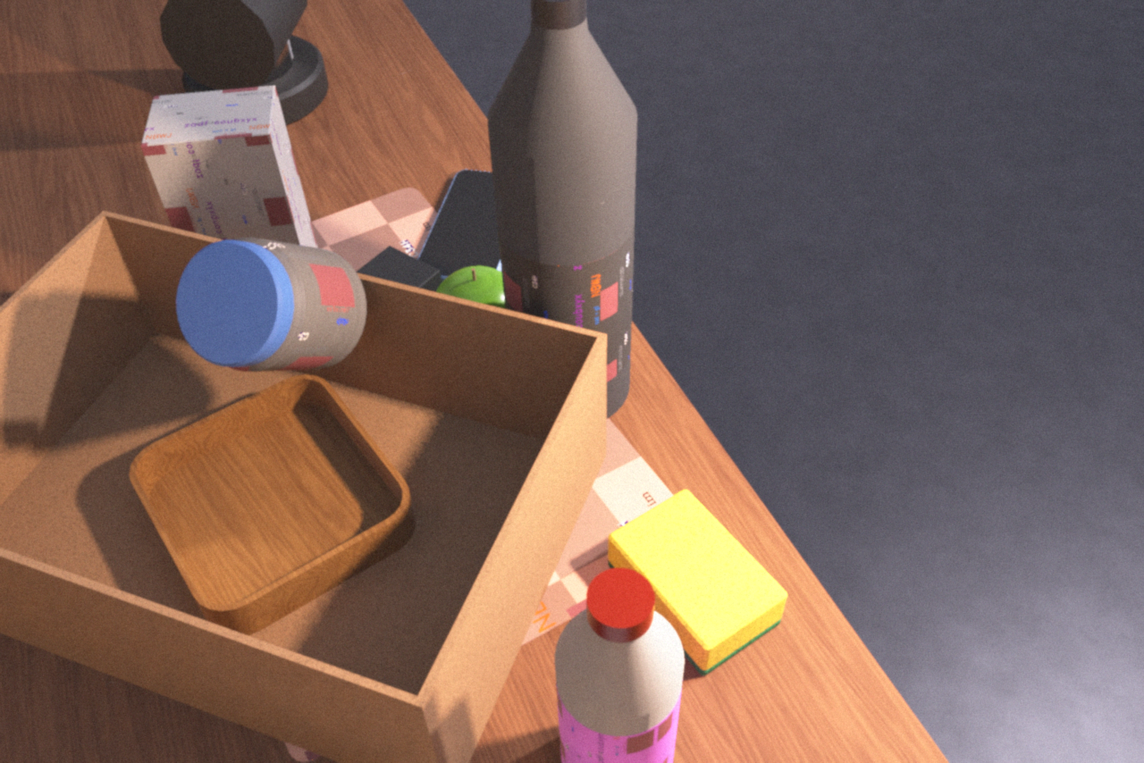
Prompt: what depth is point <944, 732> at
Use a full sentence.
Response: Looking through the camera, point <944, 732> is about 1418 mm away.

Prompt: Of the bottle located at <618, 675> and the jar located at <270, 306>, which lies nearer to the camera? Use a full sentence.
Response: In this photo, of the bottle located at <618, 675> and the jar located at <270, 306>, the one closer to the camera is the bottle.

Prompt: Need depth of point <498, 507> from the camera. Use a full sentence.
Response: The z-distance from the camera to point <498, 507> is 701 mm.

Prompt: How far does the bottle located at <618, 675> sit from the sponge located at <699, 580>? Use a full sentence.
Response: The actual distance between the sponge located at <699, 580> and the bottle located at <618, 675> is close to 170 mm.

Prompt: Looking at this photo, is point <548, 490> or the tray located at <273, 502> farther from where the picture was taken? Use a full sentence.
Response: Checking point <548, 490> against the tray located at <273, 502>, the farther from the camera turns out to be the tray located at <273, 502>.

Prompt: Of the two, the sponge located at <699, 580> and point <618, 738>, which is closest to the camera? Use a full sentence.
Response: In the depth comparison of the sponge located at <699, 580> and point <618, 738>, the closer one is point <618, 738>.

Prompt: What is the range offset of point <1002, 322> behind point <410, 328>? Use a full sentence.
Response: How much farther point <1002, 322> is than point <410, 328> from the camera: 1246 mm.

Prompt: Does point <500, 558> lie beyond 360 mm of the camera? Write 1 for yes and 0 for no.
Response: 1

